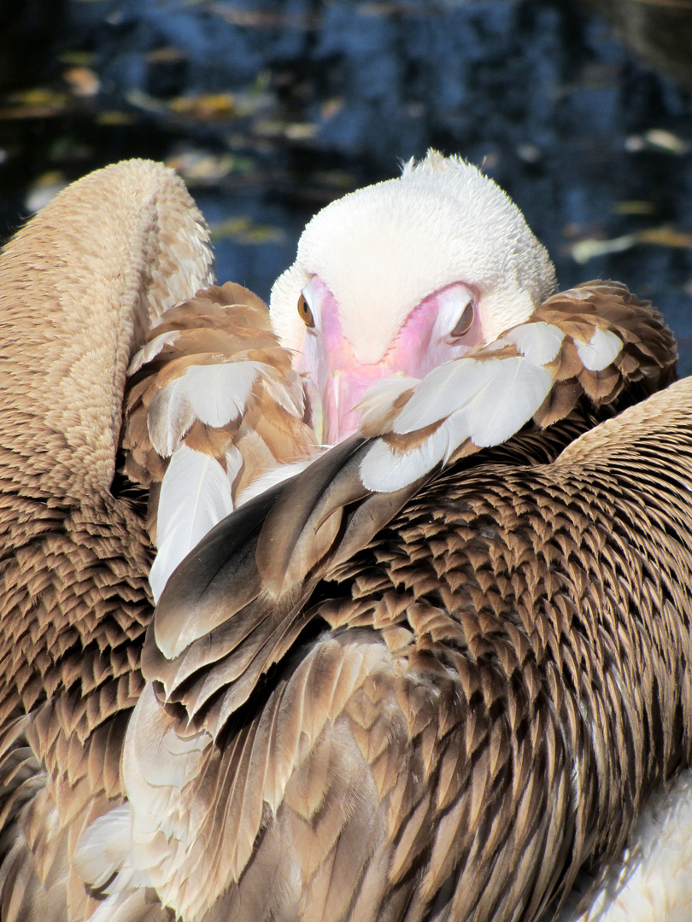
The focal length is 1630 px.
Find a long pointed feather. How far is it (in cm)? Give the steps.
Pixel: (186, 510)
Edge pixels: (155, 598), (207, 454)
Size in the image = √((207 − 155)² + (598 − 454)²) = 153 px
Real size ≈ 7.5 cm
Distance from the camera = focal length × real size / size in the image = 1630 × 7.5 / 153 = 79.9 cm
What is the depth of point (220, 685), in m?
0.710
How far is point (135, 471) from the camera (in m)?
0.883
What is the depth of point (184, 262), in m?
1.079
